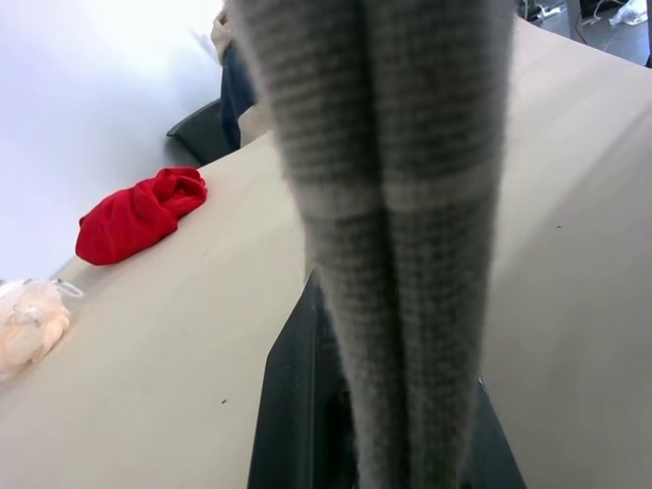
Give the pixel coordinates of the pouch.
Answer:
[408, 205]

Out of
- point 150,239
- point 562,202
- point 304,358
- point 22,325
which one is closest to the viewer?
point 304,358

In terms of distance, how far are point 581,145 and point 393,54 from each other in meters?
0.232

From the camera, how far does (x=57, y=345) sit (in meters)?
0.380

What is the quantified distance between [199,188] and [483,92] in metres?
0.544

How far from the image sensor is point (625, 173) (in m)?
0.190

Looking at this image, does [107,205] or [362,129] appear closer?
[362,129]

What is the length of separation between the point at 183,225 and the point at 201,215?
0.087ft

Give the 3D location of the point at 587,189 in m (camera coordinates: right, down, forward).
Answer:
(0.128, -0.027, 0.192)

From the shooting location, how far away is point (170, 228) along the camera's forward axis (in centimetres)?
50.1

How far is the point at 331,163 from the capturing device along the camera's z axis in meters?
0.048

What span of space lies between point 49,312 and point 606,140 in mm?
453

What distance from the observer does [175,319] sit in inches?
11.85

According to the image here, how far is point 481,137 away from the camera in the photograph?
0.047m

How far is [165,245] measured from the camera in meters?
0.482

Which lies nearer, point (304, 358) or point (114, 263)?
point (304, 358)

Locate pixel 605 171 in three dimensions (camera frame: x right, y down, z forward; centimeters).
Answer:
(14.0, -3.7, 19.7)

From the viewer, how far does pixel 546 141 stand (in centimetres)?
24.5
